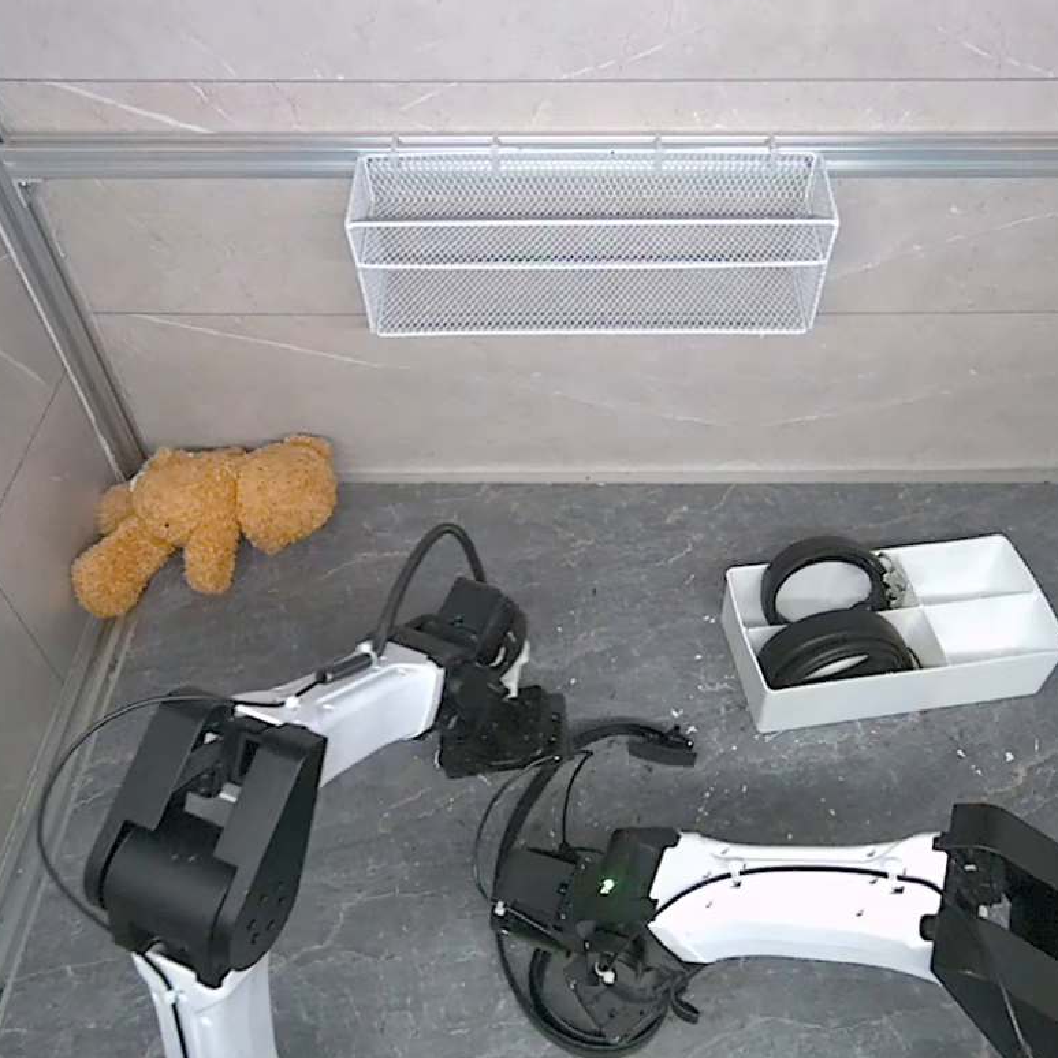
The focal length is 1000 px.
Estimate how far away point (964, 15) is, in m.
0.86
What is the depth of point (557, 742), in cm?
88.0
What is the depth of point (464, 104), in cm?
91.1
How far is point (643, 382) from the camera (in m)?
1.16
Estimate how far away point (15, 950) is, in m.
0.89
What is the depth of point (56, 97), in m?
0.91
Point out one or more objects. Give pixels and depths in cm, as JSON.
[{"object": "black belt with dark buckle", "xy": [814, 645], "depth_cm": 93.9}, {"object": "black belt with silver buckle", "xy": [809, 551], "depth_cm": 103.0}, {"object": "brown teddy bear", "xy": [198, 502], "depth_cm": 107.8}, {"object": "white wire mesh basket", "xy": [431, 259], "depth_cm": 95.6}]
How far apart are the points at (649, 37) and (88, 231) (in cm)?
58.9
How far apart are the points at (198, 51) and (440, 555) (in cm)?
55.4
